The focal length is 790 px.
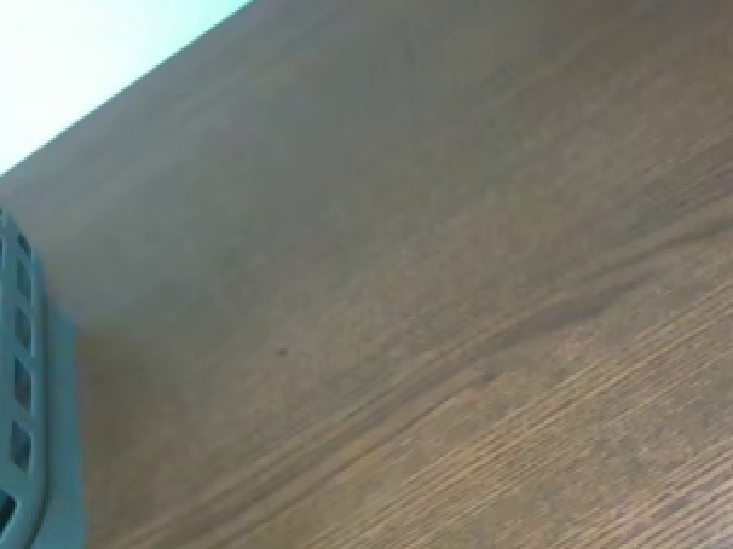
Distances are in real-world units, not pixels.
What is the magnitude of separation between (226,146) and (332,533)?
0.890 feet

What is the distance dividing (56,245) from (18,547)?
230 mm

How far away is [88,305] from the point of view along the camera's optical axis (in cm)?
41.2

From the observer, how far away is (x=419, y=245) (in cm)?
33.4

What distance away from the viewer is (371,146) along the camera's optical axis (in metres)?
0.398

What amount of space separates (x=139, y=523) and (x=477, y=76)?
26.4 cm

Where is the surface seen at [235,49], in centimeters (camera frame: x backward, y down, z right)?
(-54.8, -15.4, -9.1)

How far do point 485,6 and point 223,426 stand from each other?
0.275 m

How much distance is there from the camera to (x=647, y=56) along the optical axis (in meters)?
0.355

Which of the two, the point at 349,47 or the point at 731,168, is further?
the point at 349,47

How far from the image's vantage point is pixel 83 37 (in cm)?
56.3

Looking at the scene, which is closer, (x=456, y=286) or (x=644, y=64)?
(x=456, y=286)

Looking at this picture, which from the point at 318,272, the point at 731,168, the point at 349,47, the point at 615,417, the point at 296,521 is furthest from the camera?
the point at 349,47

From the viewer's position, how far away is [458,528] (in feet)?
0.783

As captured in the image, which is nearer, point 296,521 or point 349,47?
point 296,521

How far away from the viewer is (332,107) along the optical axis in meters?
0.440

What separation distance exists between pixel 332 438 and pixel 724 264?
0.145 m

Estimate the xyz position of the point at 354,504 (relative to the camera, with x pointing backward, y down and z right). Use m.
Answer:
(-0.260, 0.078, -0.004)

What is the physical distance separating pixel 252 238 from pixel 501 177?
0.411 feet

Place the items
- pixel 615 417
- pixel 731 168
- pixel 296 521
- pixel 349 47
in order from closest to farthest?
pixel 615 417 < pixel 296 521 < pixel 731 168 < pixel 349 47

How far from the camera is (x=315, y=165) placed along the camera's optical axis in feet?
1.338

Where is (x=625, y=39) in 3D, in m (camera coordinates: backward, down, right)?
(-0.370, -0.105, 0.116)

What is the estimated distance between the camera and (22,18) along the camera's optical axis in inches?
21.32
